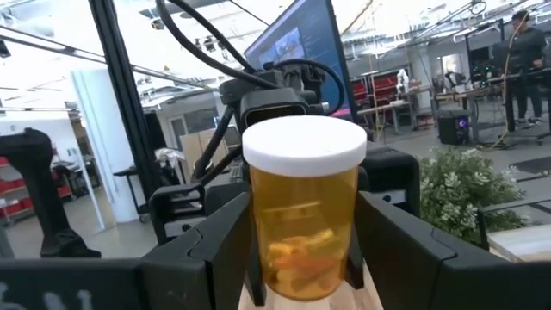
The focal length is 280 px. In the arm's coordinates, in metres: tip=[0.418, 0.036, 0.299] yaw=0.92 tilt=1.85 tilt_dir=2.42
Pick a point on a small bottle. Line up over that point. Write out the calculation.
Small bottle: pixel (303, 150)
Where the gripper would land: (305, 203)
Error right in the image ≈ 0.003 m
Error up in the image ≈ -0.015 m, ignoring height (the point only appears above the landing spot because of the viewpoint)
Image right, in the arm's axes = (cos(yaw), sin(yaw)) = (cos(0.92), sin(0.92)) = (0.606, 0.796)
Image up, in the arm's axes = (-sin(yaw), cos(yaw)) = (-0.796, 0.606)
Move = error right × image right + error up × image up = 0.003 × (0.606, 0.796) + (-0.015) × (-0.796, 0.606) = (0.014, -0.007) m
New position = tip + move = (0.418, 0.036) + (0.014, -0.007) = (0.432, 0.029) m
Distance to move = √(0.014² + (-0.007)²) = 0.016 m
Lined up before moving (within 0.02 m)? 0.016 < 0.02, so yes
